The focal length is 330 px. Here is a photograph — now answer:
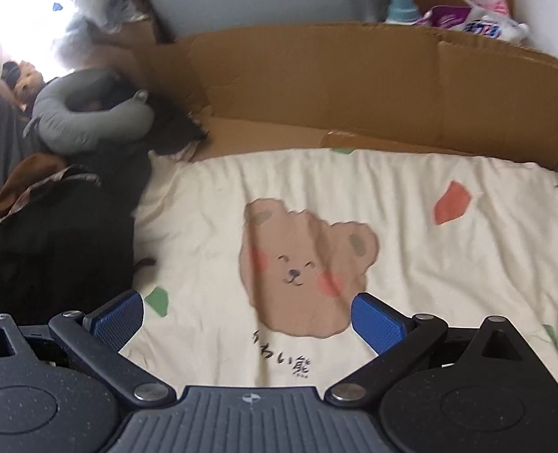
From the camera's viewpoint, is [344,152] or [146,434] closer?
[146,434]

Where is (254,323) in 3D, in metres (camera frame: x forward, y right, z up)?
(0.430, -0.030, -0.127)

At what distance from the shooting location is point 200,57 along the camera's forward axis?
2.062ft

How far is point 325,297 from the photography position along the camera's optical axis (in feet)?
1.408

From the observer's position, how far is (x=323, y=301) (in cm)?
42.8

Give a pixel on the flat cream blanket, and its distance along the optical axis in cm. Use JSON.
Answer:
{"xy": [413, 235], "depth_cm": 44.6}

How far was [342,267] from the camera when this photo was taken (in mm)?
448

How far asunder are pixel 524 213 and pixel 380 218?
0.228m

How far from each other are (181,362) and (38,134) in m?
0.541

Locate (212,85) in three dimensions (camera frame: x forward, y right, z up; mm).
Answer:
(690, -144, 310)

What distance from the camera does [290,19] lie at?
508mm

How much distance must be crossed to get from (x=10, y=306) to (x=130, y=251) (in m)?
0.225

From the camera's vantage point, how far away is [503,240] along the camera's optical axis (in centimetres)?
39.4

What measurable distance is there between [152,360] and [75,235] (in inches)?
8.70

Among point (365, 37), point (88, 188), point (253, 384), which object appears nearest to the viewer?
point (253, 384)

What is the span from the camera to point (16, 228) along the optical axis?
1.416 feet

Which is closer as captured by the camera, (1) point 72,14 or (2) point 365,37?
(2) point 365,37

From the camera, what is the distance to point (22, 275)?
410 millimetres
